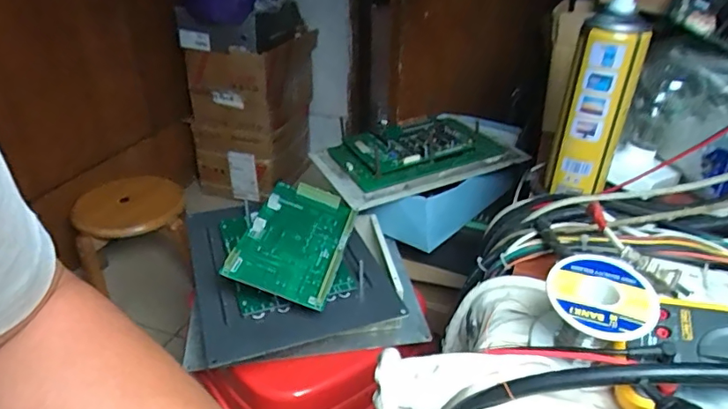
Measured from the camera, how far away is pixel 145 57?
1.413 m

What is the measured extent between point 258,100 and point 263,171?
0.236m

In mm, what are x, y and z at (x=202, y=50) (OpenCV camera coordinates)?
(-445, -423, 1411)

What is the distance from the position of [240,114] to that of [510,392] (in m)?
1.337

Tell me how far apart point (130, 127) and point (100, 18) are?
11.46 inches

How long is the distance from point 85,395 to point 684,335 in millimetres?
347

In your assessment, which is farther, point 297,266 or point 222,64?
point 222,64

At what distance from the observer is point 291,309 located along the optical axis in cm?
59.6

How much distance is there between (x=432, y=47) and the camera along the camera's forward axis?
45.08 inches

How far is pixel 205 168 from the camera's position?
5.573 ft

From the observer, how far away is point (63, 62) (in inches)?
53.06

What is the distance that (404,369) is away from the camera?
366mm

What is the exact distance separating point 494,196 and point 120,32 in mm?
1104

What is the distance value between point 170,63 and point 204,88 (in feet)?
0.367

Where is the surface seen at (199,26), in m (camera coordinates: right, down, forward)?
(-0.429, -0.466, 1.339)

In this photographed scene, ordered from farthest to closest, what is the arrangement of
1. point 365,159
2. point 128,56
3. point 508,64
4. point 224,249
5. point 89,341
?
point 128,56 > point 508,64 > point 365,159 > point 224,249 > point 89,341

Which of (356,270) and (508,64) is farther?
(508,64)

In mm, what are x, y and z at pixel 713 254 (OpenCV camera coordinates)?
(295, 42, 432)

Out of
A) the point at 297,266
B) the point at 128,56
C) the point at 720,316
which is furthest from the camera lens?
the point at 128,56

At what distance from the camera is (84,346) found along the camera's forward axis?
0.267 metres

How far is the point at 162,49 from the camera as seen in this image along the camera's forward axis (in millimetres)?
1430

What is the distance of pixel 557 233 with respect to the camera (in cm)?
48.8

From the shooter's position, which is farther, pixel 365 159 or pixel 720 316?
pixel 365 159
